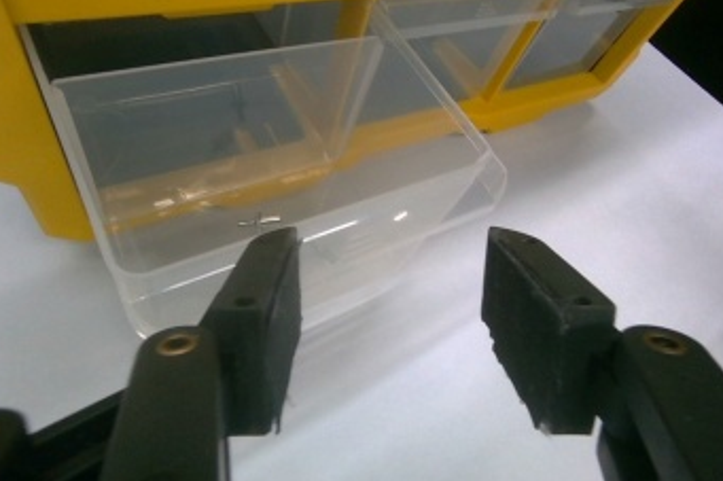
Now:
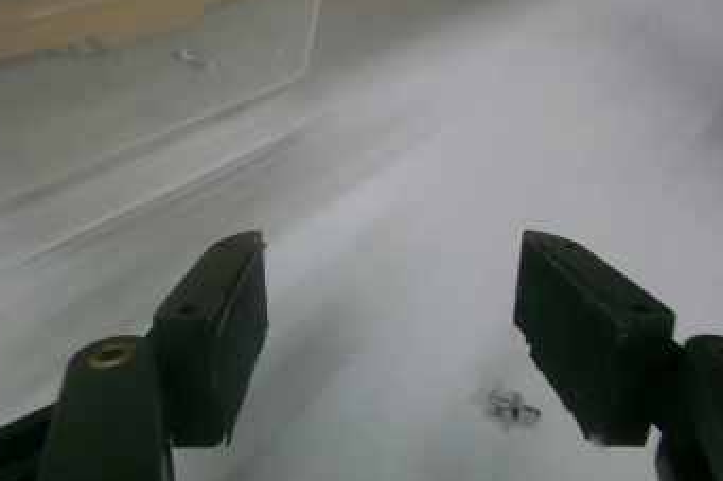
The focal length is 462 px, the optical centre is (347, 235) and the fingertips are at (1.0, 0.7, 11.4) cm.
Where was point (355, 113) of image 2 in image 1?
[431, 282]
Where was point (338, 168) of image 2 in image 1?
[411, 334]
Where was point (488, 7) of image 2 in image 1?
[553, 186]
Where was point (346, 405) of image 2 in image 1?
out of view
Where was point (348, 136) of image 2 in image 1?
[423, 304]
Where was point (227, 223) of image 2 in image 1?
[322, 374]
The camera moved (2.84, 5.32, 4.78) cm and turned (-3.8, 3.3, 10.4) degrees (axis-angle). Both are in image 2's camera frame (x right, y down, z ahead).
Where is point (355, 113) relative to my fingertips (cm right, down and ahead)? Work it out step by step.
In image 1: (431, 282)
Lens distortion: small
With the camera's turn undone = (431, 282) rotated by (3.8, -3.3, -10.4) degrees = (408, 238)
Parallax in y = 238 − 113 = 125 px
Pixels from centre = 238 − 235 = 3 px
Depth = (focal length × move down − pixels from centre × move ahead) ÷ parallax = (462 × 5.32 − 3 × 4.78) ÷ 125 = (2457.84 − 14.34) ÷ 125 = 2443.5 ÷ 125 = 19.5 cm
Right of the camera = (x − centre x) × depth ÷ focal length = (355 − 347) × 19.5 ÷ 462 = 0.3 cm
Down from the camera = (y − centre y) × depth ÷ focal length = (113 − 235) × 19.5 ÷ 462 = -5.1 cm
From the fingertips = (right, down, depth) − fingertips = (0.3, -5.1, 19.5) − (1.0, 0.7, 11.4) = (-0.7, -5.8, 8.1) cm
If I closed now, would that point be between the fingertips? no
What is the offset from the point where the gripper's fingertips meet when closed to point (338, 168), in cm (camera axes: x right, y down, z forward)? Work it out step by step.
In image 1: (411, 334)
Lens distortion: small
With the camera's turn undone = (411, 334) rotated by (3.8, -3.3, -10.4) degrees = (397, 291)
Parallax in y = 291 − 168 = 123 px
Pixels from centre = 291 − 235 = 56 px
Depth = (focal length × move down − pixels from centre × move ahead) ÷ parallax = (462 × 5.32 − 56 × 4.78) ÷ 123 = (2457.84 − 267.68) ÷ 123 = 2190.16 ÷ 123 = 17.8 cm
Right of the camera = (x − centre x) × depth ÷ focal length = (338 − 347) × 17.8 ÷ 462 = -0.3 cm
Down from the camera = (y − centre y) × depth ÷ focal length = (168 − 235) × 17.8 ÷ 462 = -2.6 cm
From the fingertips = (right, down, depth) − fingertips = (-0.3, -2.6, 17.8) − (1.0, 0.7, 11.4) = (-1.3, -3.3, 6.4) cm
If I closed now, would that point be between the fingertips? no
